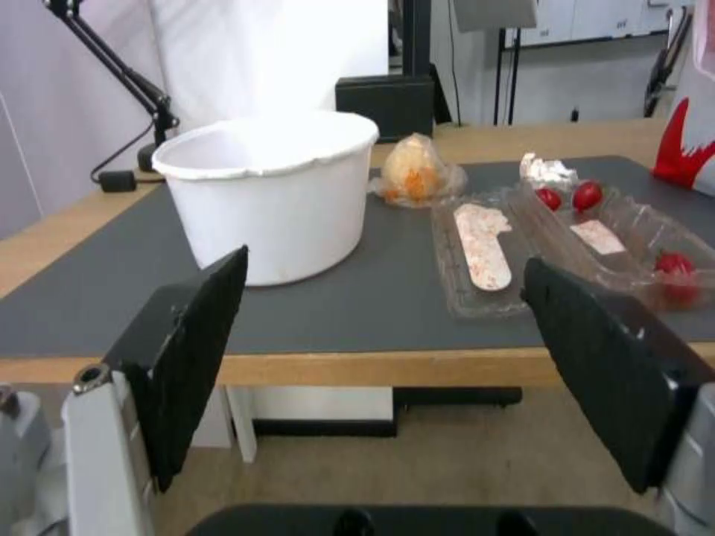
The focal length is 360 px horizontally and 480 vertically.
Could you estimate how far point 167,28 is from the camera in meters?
0.822

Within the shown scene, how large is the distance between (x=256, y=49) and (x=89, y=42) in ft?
1.049

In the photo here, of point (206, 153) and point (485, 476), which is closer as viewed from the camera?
point (206, 153)

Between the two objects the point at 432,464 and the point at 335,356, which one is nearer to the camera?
the point at 335,356

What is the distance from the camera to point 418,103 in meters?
0.723

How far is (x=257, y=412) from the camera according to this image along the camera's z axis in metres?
1.213

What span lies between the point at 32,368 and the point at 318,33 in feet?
2.334

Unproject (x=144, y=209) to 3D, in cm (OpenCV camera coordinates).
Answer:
(-31.5, -6.5, 52.6)

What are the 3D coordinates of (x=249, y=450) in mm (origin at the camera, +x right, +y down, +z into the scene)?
(-348, 442, 1155)

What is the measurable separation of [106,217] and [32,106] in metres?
0.593

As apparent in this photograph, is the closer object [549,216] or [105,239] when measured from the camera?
[549,216]

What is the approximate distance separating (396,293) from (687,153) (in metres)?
0.416

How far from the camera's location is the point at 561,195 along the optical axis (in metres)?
0.461

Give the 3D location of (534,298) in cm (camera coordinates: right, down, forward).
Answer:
(5.8, 0.8, 11.8)

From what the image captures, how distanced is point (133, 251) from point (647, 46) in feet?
11.288

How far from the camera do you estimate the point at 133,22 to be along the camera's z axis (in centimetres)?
78.9

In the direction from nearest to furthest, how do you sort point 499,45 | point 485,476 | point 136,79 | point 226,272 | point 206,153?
1. point 226,272
2. point 206,153
3. point 136,79
4. point 485,476
5. point 499,45

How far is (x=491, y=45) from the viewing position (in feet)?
8.816

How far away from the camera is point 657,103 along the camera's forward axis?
6.476 ft

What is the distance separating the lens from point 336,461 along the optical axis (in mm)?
1149

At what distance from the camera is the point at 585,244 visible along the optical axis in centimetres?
35.1

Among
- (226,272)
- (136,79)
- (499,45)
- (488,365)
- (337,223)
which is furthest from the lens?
(499,45)

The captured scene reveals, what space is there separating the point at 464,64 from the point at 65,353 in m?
2.977
